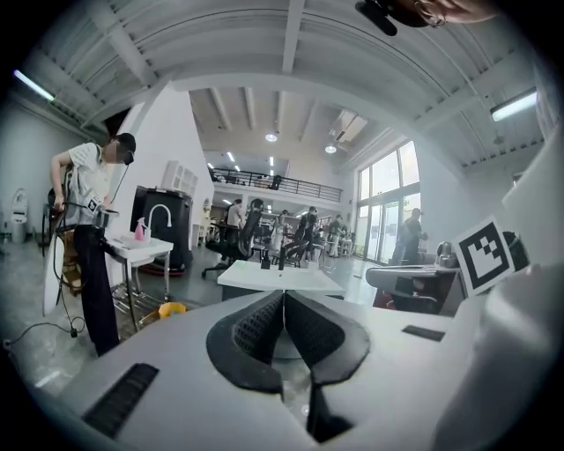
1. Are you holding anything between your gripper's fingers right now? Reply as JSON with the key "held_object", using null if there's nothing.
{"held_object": null}
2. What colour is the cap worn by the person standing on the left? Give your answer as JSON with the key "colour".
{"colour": "black"}
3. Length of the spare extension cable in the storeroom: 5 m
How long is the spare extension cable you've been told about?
5 m
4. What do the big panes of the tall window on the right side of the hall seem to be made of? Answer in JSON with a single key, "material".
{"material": "glass"}
5. Compared to pixel (x=195, y=162), how much farther from the lens is pixel (x=358, y=160)? I need it in meters. Tell me briefly.
Roughly 2.30 metres farther from the camera.
6. Between the table near (x=277, y=277) and pixel (x=375, y=208), which is nearer the lens? Tell me briefly.
The table near (x=277, y=277), it seems.
